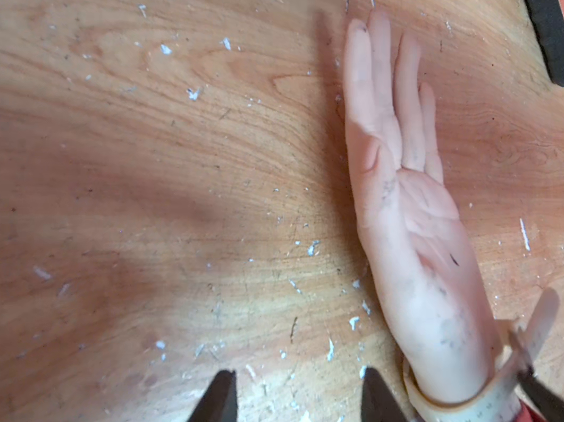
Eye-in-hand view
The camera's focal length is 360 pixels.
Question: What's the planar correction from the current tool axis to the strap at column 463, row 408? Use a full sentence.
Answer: The gripper should go 7.7 centimetres to the right and 7.3 centimetres down.

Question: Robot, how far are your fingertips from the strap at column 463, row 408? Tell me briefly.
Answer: I'd put it at 11.4 centimetres.

